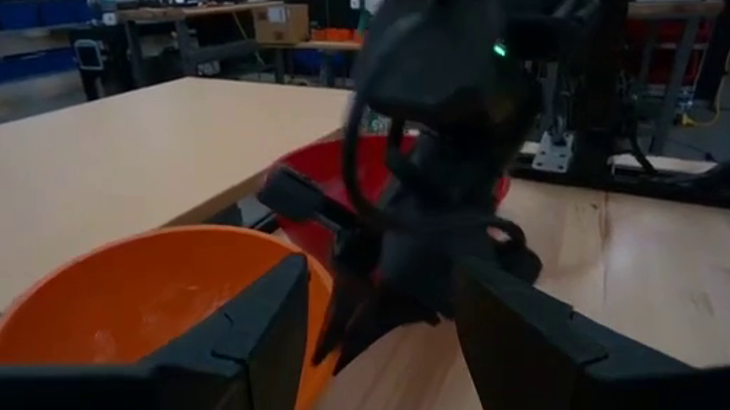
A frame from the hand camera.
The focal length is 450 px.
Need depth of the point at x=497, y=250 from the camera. Around 25.6 cm
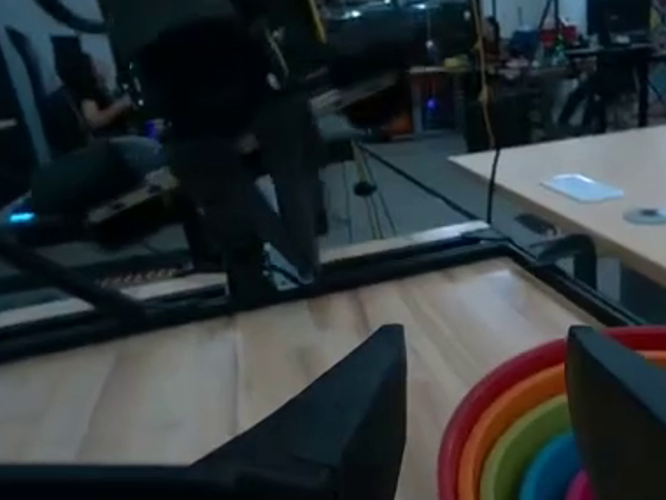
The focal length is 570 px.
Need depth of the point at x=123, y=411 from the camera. Around 59.0 cm
